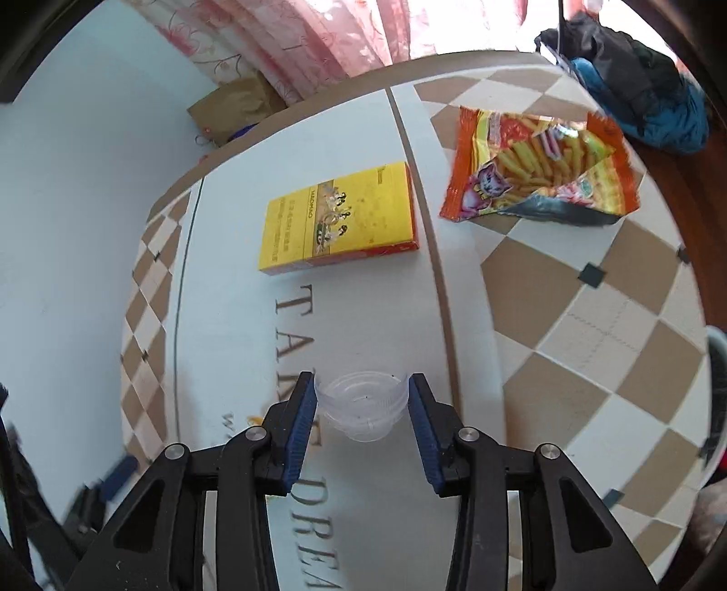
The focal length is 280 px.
Pixel (331, 286) is how far from the camera?
=> 158mm
Which is nearest the camera out of pixel (333, 293) and the table near (590, 318)?
=> the table near (590, 318)
Measured from the camera, is pixel (285, 441) farther than pixel (196, 376)? True or false?
=> false
Could you estimate how far pixel (234, 161) is from the camera?
=> 240mm
